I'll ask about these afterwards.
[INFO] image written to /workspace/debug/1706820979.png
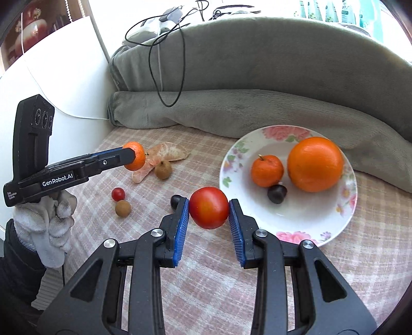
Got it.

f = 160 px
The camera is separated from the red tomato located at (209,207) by 0.108 metres.
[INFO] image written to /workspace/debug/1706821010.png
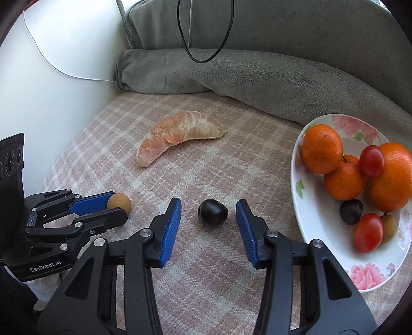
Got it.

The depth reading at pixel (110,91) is 0.320 metres.
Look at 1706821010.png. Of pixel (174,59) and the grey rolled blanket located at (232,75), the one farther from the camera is pixel (174,59).
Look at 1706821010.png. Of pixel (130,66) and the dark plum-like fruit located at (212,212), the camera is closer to the dark plum-like fruit located at (212,212).
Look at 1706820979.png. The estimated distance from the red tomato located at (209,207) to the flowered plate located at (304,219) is 0.119 metres.
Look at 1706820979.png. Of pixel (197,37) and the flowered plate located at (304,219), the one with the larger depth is pixel (197,37).
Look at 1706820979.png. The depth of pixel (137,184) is 0.256 metres.
